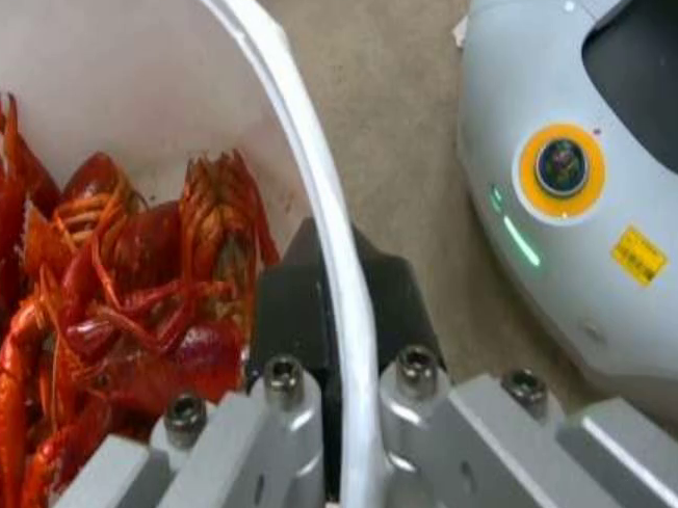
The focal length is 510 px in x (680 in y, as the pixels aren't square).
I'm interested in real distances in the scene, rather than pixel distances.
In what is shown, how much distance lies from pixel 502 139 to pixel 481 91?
0.061 metres

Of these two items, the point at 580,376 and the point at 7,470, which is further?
the point at 580,376

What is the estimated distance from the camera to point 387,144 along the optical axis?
0.916 meters

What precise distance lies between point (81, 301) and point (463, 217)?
0.726 metres

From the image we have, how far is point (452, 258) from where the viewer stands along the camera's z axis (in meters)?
0.835

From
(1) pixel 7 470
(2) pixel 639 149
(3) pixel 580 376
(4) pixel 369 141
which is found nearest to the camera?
(1) pixel 7 470

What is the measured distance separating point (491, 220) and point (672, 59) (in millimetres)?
231

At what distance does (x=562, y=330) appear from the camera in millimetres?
654

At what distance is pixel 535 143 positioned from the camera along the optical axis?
595 millimetres

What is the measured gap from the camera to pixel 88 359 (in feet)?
0.594

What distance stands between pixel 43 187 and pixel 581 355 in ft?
2.021

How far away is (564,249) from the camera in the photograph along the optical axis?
22.86 inches

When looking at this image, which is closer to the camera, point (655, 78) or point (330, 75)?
point (655, 78)

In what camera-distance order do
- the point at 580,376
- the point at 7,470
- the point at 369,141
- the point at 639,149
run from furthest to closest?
the point at 369,141 > the point at 580,376 > the point at 639,149 > the point at 7,470

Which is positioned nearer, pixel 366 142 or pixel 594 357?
pixel 594 357

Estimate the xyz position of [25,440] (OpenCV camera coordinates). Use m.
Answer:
(-0.114, 0.051, 0.175)

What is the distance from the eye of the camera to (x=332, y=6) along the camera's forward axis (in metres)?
1.028

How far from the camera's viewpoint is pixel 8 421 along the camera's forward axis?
6.85 inches

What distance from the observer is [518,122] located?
24.04 inches

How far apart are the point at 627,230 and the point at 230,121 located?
492mm

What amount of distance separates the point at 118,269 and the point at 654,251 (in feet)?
1.746

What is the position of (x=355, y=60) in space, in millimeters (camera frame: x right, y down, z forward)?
(29, -282, 979)

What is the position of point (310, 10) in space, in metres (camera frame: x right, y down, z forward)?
(-0.062, -0.383, 1.042)
